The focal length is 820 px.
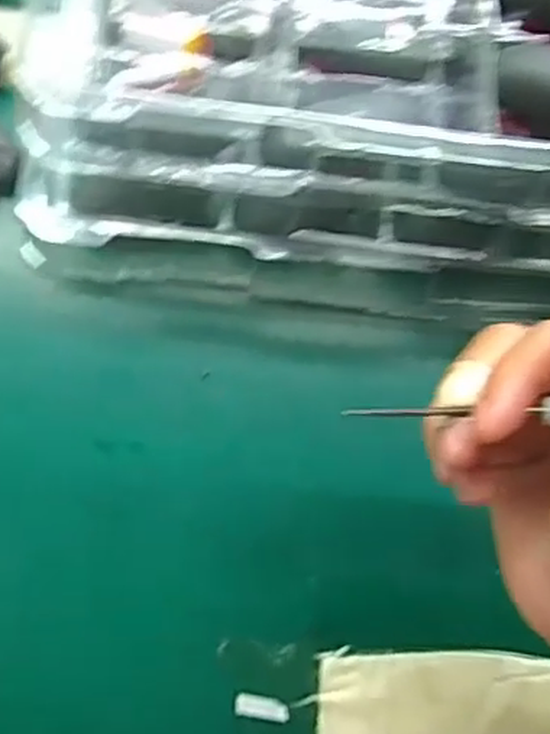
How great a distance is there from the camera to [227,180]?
0.303 m

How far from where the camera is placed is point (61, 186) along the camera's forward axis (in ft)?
1.133

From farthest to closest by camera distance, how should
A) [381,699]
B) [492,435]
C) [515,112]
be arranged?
1. [381,699]
2. [515,112]
3. [492,435]

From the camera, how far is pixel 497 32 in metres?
0.283

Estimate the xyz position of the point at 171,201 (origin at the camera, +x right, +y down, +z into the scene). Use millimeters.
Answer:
(-48, -76, 368)

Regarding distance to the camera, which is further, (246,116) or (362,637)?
(362,637)

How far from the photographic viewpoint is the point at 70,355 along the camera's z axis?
0.373 m

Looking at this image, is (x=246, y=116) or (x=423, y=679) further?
(x=423, y=679)

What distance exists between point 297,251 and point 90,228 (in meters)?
0.090

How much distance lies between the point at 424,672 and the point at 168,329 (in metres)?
0.174

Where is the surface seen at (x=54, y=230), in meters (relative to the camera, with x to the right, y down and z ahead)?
(-0.095, -0.058, 0.342)

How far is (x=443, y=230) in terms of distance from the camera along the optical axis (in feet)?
1.127

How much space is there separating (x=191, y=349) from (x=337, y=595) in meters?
0.120

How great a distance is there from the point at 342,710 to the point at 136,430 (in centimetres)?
14.0

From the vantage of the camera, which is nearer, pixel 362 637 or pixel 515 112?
pixel 515 112

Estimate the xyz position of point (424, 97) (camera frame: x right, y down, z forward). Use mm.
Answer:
(60, -107, 320)

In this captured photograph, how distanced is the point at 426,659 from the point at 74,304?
209 millimetres

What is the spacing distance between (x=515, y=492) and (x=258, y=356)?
0.124 meters

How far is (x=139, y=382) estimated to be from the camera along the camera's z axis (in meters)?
0.370

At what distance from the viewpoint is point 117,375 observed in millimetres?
371

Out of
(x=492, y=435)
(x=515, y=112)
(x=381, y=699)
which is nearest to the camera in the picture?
(x=492, y=435)

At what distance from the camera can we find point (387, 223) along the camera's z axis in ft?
1.178

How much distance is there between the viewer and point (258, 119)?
0.861 feet
